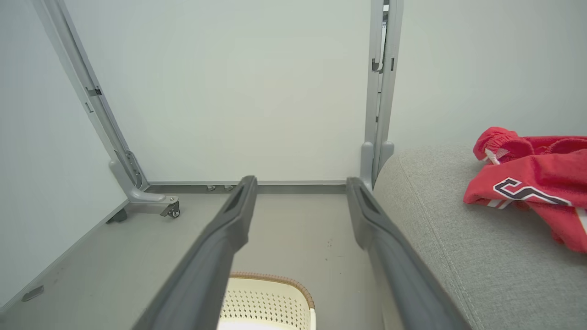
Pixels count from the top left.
Camera-to-spot at (94, 193) range? No need to be exact. Spell it out. Seventy-six centimetres.
Which is the far one, the spot at (253, 137) or the seat at (435, 238)? The spot at (253, 137).
Answer this for the image: the spot at (529, 40) closer to the camera than the spot at (456, 265)? No.
Camera distance of the spot at (135, 68)? No need to be exact. Spell it out. Seventy-six centimetres.
For the spot at (362, 162) and the spot at (223, 47), how much farther from the camera is the first? No need to be exact. Spell it out. Eleven centimetres.
Not the pixel distance, the real one: how far is the seat at (435, 238) from the spot at (253, 137)? No need to be exact. Spell it out. Sixty-six centimetres.
